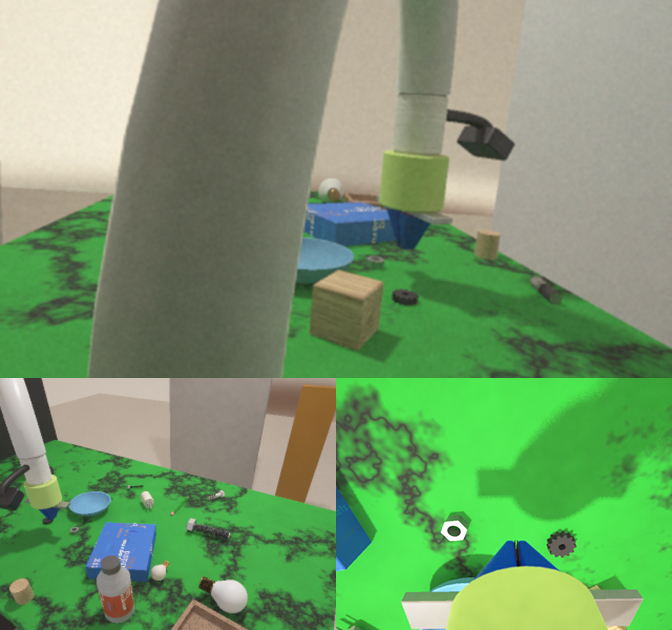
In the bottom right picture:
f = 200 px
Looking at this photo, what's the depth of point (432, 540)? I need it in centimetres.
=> That's 18.7cm.
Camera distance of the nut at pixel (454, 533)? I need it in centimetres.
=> It's roughly 17.8cm from the lens.
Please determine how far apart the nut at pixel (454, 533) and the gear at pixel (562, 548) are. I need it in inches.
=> It comes to 3.9in.
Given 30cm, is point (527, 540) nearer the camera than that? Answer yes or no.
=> yes
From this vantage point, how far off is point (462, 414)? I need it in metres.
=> The camera is 0.138m from point (462, 414).
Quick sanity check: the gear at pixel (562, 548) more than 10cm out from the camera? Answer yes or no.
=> yes
